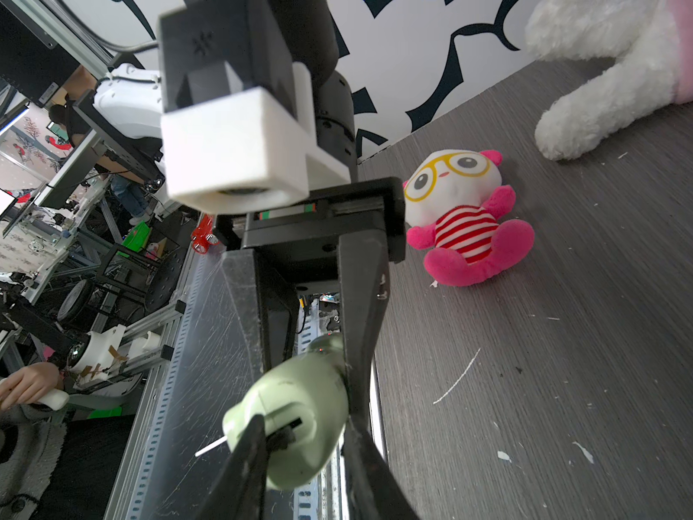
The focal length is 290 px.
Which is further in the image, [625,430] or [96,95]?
[96,95]

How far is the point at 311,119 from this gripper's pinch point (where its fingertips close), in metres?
0.097

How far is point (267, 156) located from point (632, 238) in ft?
1.335

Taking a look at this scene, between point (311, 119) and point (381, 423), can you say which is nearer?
point (311, 119)

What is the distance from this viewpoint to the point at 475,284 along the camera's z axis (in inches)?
15.34

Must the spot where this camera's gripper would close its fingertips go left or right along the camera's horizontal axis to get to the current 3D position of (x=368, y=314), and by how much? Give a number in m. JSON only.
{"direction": "right", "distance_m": 0.020}

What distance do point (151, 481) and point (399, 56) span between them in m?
0.869

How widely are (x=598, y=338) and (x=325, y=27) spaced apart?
34.4 cm

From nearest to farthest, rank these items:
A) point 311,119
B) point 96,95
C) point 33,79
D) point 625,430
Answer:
point 311,119 < point 625,430 < point 96,95 < point 33,79

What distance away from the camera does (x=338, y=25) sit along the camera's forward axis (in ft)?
1.719

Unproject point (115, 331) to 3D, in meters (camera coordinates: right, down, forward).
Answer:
(-0.665, 0.192, 0.757)

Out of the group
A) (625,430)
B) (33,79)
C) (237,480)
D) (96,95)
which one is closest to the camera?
(237,480)

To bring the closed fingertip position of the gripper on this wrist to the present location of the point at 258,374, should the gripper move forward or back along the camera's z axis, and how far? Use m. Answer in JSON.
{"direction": "forward", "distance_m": 0.038}

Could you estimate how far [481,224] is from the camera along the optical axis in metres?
0.357

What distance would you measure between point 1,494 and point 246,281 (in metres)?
0.955

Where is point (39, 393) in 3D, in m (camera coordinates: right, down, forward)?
(-0.776, 0.316, 0.640)

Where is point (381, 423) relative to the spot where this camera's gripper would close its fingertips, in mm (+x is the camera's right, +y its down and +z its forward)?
(51, 134, 265)

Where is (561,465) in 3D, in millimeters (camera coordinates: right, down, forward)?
(183, 165, 274)

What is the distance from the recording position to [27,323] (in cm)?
63.9

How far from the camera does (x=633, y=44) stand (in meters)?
0.366

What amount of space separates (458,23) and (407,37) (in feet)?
0.279

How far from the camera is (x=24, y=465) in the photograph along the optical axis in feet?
1.987

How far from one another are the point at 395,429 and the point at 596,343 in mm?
214

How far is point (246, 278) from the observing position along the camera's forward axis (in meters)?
0.140

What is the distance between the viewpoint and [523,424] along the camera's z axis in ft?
0.983

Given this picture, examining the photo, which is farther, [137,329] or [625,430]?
[137,329]

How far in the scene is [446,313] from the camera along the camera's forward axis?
38.8cm
